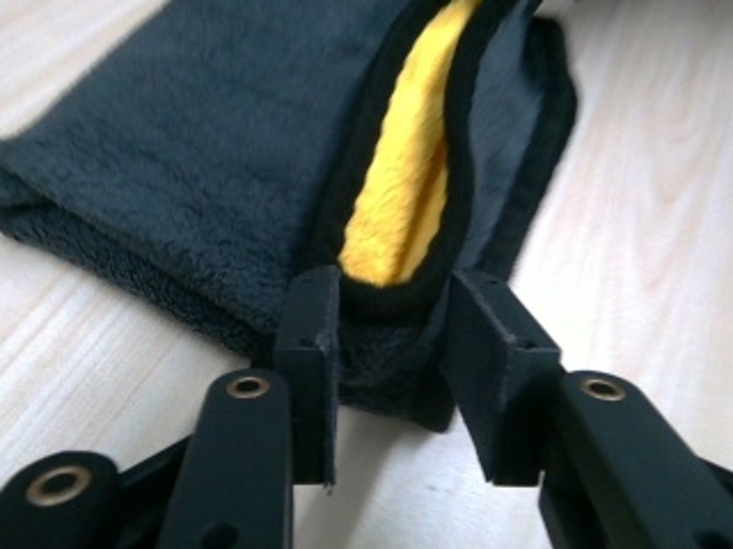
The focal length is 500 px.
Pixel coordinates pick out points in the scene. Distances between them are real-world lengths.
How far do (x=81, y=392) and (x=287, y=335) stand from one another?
0.079m

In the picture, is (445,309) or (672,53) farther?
(672,53)

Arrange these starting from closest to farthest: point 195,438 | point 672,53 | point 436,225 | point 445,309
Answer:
point 195,438 → point 445,309 → point 436,225 → point 672,53

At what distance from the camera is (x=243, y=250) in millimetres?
134

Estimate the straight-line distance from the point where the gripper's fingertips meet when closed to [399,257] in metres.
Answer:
0.025

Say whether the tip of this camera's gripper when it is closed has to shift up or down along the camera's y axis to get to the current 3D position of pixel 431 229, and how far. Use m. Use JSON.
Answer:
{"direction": "up", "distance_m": 0.020}

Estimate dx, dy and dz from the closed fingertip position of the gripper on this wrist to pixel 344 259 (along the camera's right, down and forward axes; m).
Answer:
(-0.012, -0.011, 0.013)

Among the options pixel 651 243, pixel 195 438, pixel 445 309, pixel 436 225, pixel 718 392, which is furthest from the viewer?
pixel 651 243

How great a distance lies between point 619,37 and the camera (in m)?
0.245

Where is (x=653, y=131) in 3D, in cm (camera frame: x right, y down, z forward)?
(12.2, -6.1, 21.3)

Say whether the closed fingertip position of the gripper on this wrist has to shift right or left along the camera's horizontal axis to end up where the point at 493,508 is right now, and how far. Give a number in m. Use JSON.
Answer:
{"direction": "right", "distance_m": 0.026}

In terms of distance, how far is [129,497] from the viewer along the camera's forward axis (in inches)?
2.41

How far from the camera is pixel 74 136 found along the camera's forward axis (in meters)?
0.130

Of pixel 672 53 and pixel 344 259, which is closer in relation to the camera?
pixel 344 259

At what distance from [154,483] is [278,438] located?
19mm

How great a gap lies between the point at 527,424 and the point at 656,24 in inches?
10.43

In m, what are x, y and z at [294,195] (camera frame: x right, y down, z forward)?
(-0.022, -0.024, 0.150)

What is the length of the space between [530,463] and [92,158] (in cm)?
12.6

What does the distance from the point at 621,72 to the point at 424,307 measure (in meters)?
0.188

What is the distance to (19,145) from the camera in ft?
0.408

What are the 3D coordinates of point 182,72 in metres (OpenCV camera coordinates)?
(-0.059, -0.065, 0.156)

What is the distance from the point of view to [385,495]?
0.125 meters

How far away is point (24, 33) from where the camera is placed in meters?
0.180

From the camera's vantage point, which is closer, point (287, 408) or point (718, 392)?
point (287, 408)

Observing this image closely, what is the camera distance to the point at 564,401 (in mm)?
69

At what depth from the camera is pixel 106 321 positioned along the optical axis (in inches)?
5.26

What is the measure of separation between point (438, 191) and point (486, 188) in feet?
0.090
